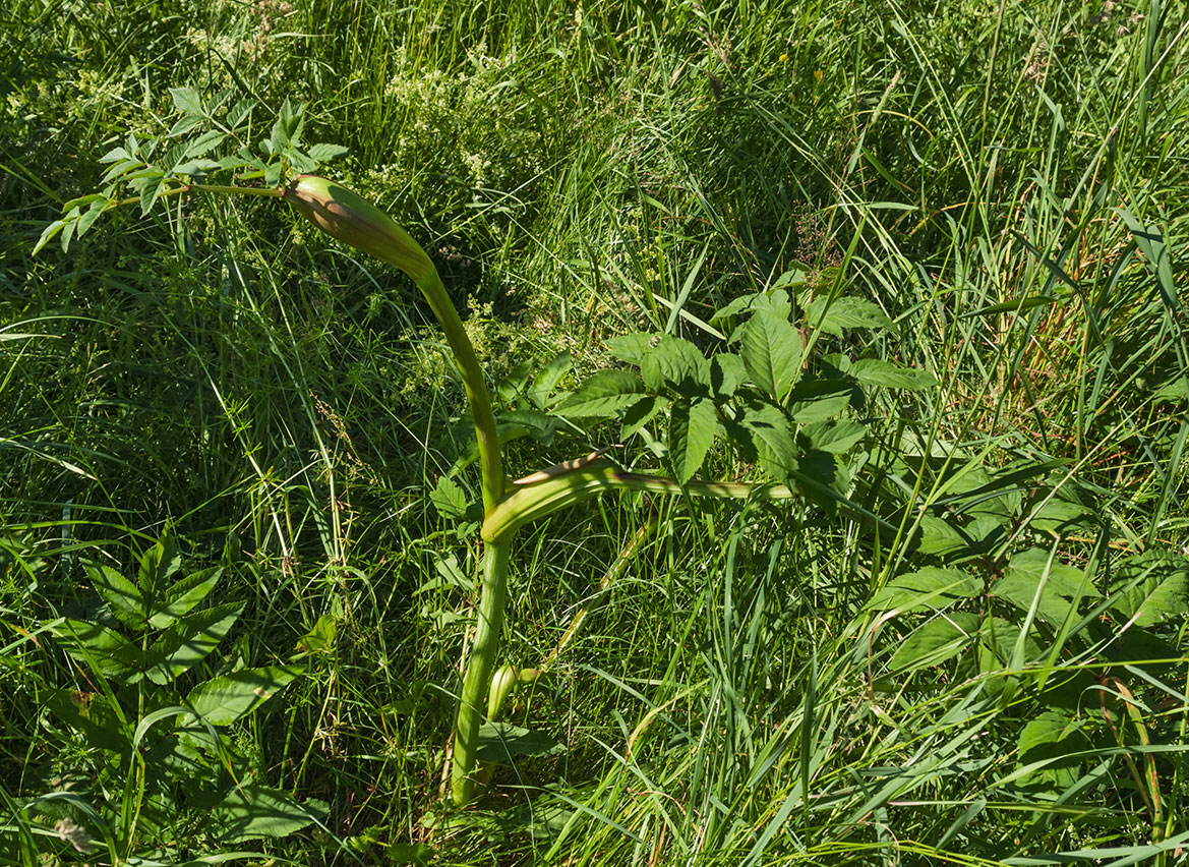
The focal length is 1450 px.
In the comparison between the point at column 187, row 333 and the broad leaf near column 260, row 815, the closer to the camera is the broad leaf near column 260, row 815.
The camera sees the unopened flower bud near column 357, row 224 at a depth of 1.02 m.
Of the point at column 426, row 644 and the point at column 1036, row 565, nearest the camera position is the point at column 1036, row 565.
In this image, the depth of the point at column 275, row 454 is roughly 1.54 m.
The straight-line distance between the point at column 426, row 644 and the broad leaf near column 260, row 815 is 0.26 m.
